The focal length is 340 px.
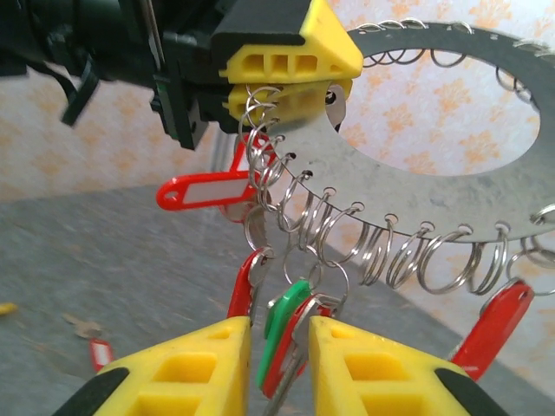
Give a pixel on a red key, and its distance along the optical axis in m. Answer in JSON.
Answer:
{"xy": [299, 342], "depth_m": 0.118}

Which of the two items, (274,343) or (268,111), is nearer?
(274,343)

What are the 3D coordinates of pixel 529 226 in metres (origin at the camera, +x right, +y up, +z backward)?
(0.078, -0.007, -0.105)

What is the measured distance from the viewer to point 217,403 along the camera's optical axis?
54 mm

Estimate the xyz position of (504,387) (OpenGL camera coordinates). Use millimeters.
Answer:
(320, -262, -481)

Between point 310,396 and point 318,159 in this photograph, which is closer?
point 318,159

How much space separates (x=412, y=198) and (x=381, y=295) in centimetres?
53.6

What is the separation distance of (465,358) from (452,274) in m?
0.527

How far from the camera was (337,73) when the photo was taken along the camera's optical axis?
0.156 meters

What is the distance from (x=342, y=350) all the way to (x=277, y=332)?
53mm

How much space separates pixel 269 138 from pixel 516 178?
3.60 inches

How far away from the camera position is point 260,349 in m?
0.429

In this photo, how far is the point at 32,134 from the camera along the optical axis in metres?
0.609

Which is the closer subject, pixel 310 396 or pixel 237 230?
pixel 310 396

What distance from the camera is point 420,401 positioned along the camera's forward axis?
5.8 centimetres

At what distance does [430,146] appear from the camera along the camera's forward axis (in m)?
0.579

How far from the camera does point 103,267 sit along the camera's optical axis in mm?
488

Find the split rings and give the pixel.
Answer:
(381, 251)

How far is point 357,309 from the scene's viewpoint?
55.2cm

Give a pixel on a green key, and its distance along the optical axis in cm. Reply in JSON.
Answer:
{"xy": [279, 321], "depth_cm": 11.8}

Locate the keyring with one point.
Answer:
(434,186)
